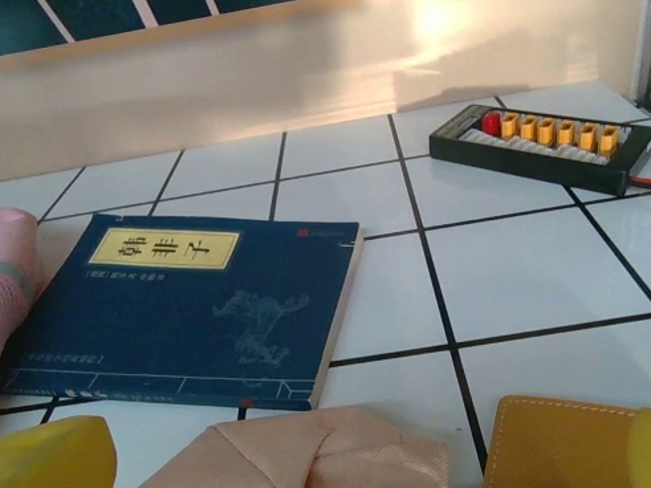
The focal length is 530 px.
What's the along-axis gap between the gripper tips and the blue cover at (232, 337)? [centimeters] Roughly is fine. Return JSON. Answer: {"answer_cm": 15}
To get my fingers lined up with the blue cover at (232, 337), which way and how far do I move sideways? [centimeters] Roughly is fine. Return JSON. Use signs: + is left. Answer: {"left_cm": 6}
